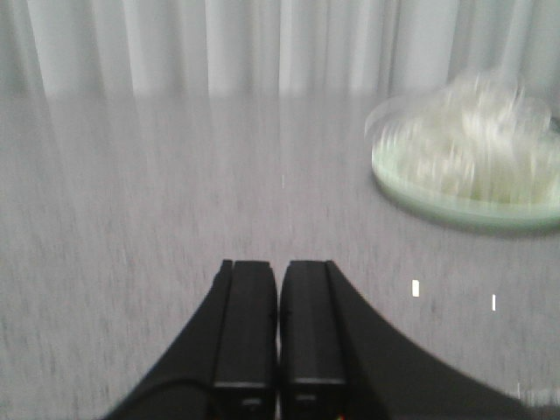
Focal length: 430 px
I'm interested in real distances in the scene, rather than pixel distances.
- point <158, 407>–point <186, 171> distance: 380 millimeters
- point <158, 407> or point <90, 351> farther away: point <90, 351>
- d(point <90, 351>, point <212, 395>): 172 millimeters
